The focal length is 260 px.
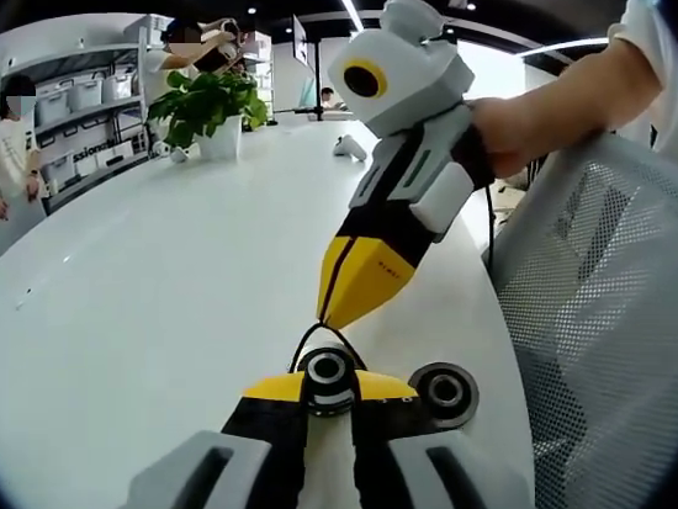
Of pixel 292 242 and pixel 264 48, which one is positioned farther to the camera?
pixel 264 48

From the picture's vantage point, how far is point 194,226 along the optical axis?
314 mm

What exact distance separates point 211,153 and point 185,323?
0.672 meters

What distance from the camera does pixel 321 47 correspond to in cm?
436.0

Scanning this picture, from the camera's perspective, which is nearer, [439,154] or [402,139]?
[439,154]

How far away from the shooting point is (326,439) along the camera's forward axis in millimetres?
109

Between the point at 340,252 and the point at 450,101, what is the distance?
102 mm

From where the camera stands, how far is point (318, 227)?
30.4 centimetres

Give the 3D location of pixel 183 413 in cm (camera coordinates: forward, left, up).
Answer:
(11.1, 9.2, -9.4)

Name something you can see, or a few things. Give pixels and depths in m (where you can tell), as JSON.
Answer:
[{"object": "black rubber ring", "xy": [308, 343]}, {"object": "metal wheel", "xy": [328, 377], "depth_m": 0.119}]

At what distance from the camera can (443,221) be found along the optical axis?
0.110 metres

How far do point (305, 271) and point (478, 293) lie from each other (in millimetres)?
157

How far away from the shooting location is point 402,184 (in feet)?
0.400

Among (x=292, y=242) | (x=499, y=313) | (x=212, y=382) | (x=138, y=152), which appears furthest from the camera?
(x=138, y=152)

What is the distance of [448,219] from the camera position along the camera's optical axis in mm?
111

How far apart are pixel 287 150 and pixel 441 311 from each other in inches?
26.74

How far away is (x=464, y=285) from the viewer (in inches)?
8.43

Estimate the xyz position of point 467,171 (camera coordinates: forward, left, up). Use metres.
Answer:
(0.121, -0.068, 0.044)
